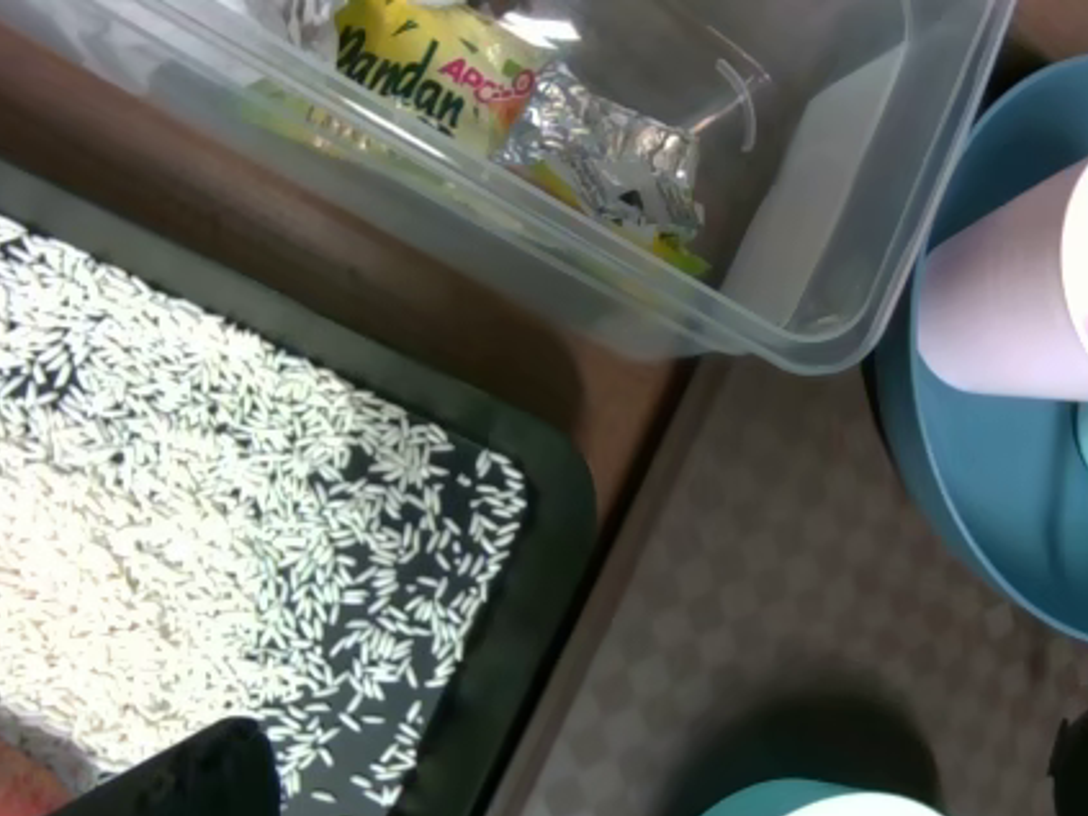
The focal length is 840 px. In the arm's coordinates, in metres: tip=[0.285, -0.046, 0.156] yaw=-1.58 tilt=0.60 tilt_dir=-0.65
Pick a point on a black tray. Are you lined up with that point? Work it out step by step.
Black tray: at (505, 619)
Going straight down, the gripper lands at: (444, 584)
Error right in the picture ≈ 0.018 m
Error up in the picture ≈ -0.011 m
Picture right, in the arm's axes = (cos(yaw), sin(yaw)) = (cos(-1.58), sin(-1.58)) = (-0.009, -1.000)
Picture up, in the arm's axes = (-sin(yaw), cos(yaw)) = (1.000, -0.009)
Move = error right × picture right + error up × picture up = 0.018 × (-0.009, -1.000) + (-0.011) × (1.000, -0.009) = (-0.011, -0.018) m
New position = tip + move = (0.285, -0.046) + (-0.011, -0.018) = (0.274, -0.064) m
Length of the move = √((-0.011)² + (-0.018)²) = 0.021 m
Lined up (within 0.02 m)? 0.021 ≥ 0.02, so no
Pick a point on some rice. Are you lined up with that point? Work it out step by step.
Rice: at (91, 464)
Going straight down, the gripper lands at: (444, 584)
Error right in the picture ≈ -0.089 m
Error up in the picture ≈ 0.034 m
Picture right, in the arm's axes = (cos(yaw), sin(yaw)) = (cos(-1.58), sin(-1.58)) = (-0.009, -1.000)
Picture up, in the arm's axes = (-sin(yaw), cos(yaw)) = (1.000, -0.009)
Move = error right × picture right + error up × picture up = -0.089 × (-0.009, -1.000) + 0.034 × (1.000, -0.009) = (0.035, 0.089) m
New position = tip + move = (0.285, -0.046) + (0.035, 0.089) = (0.320, 0.043) m
Length of the move = √(0.035² + 0.089²) = 0.096 m
Lined up (within 0.02 m)? 0.096 ≥ 0.02, so no
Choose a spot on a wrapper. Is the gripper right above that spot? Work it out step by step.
Wrapper: at (435, 91)
Going straight down, the gripper lands at: (444, 584)
Error right in the picture ≈ -0.006 m
Error up in the picture ≈ 0.141 m
Picture right, in the arm's axes = (cos(yaw), sin(yaw)) = (cos(-1.58), sin(-1.58)) = (-0.009, -1.000)
Picture up, in the arm's axes = (-sin(yaw), cos(yaw)) = (1.000, -0.009)
Move = error right × picture right + error up × picture up = -0.006 × (-0.009, -1.000) + 0.141 × (1.000, -0.009) = (0.141, 0.005) m
New position = tip + move = (0.285, -0.046) + (0.141, 0.005) = (0.426, -0.041) m
Length of the move = √(0.141² + 0.005²) = 0.141 m
Lined up (within 0.02 m)? 0.141 ≥ 0.02, so no
